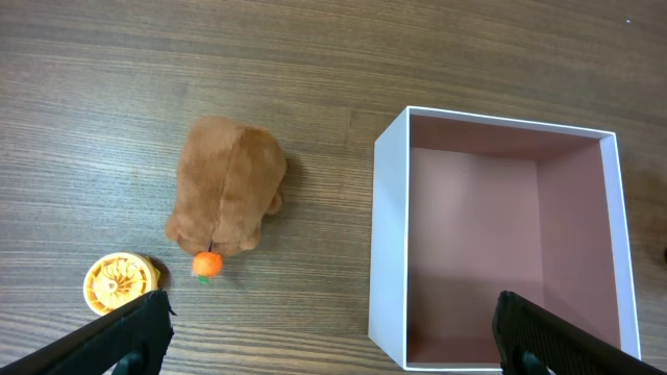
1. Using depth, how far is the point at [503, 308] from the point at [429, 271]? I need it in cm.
About 25.2 cm.
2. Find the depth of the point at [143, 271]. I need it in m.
Maybe 0.273 m.
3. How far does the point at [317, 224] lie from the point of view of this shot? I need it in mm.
The camera is 324 mm from the point at [317, 224].
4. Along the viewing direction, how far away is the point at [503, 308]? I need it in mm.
Close to 90 mm.
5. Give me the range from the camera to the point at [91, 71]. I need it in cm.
About 31.6 cm from the camera.
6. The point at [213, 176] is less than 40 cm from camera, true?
Yes
